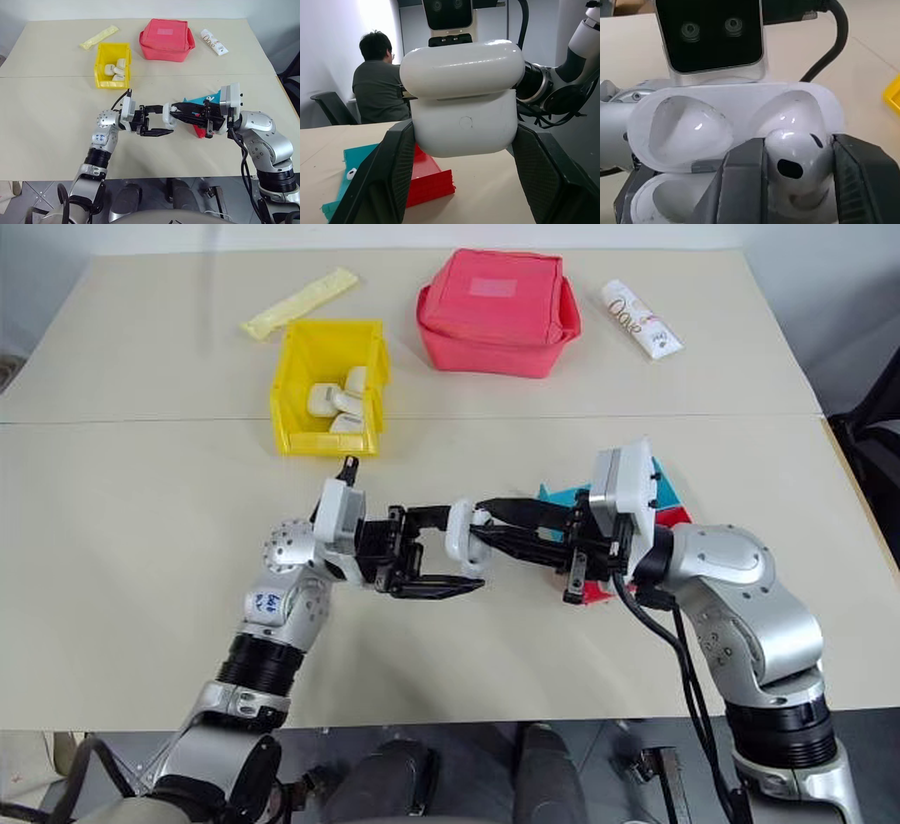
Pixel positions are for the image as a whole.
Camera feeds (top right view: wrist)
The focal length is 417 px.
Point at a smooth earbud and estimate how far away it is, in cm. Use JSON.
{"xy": [790, 162], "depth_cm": 9.4}
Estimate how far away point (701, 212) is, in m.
0.07
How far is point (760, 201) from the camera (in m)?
0.07
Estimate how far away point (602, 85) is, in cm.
25.0
